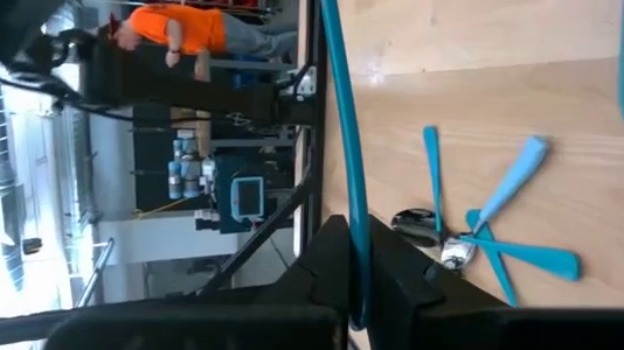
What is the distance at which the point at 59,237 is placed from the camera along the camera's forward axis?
4.077 m

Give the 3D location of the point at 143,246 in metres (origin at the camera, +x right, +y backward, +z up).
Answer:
(-2.227, -5.004, -0.946)

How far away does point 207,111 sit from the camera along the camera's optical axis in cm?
59.2

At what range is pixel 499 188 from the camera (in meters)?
0.310

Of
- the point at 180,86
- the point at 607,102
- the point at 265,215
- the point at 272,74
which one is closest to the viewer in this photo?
the point at 607,102

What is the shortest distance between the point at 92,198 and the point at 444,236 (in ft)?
16.866

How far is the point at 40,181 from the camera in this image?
3975mm

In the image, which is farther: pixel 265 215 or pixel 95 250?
pixel 95 250

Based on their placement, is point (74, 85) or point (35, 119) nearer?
point (74, 85)

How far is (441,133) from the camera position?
387mm

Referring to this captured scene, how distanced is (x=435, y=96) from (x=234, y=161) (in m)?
2.470

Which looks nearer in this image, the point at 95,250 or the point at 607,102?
the point at 607,102

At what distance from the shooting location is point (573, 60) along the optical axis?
0.821ft

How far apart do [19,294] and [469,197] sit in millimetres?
4644

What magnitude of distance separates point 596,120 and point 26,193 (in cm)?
478.0

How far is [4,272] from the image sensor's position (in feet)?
11.514

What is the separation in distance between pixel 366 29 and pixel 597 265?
0.411 metres

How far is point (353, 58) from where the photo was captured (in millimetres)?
579

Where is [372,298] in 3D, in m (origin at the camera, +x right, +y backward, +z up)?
(0.013, -0.084, -0.027)

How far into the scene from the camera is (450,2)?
364mm

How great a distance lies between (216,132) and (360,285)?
2920 mm

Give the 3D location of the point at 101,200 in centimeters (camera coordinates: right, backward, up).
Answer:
(-262.1, -469.2, -31.0)

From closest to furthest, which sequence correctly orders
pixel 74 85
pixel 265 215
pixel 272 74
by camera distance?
1. pixel 74 85
2. pixel 265 215
3. pixel 272 74
